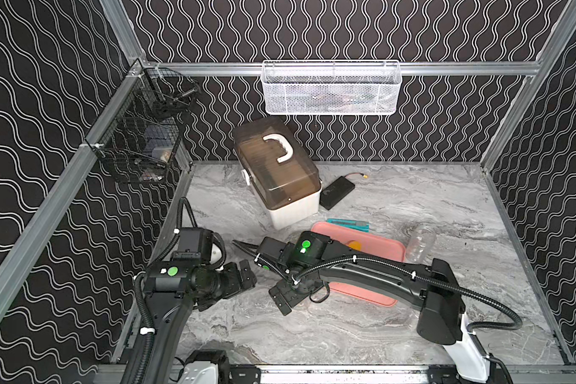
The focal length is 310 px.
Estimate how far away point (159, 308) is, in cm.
47.0
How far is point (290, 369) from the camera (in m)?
0.790
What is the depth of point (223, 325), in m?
0.852
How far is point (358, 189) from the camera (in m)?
1.148
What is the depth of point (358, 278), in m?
0.520
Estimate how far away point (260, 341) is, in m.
0.825
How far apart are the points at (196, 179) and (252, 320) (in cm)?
58.5
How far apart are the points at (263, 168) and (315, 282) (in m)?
0.609
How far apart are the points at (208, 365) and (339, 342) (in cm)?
33.7
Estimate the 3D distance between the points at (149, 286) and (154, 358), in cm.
10.9
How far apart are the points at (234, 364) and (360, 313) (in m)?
0.349
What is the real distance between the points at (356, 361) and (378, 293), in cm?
37.9
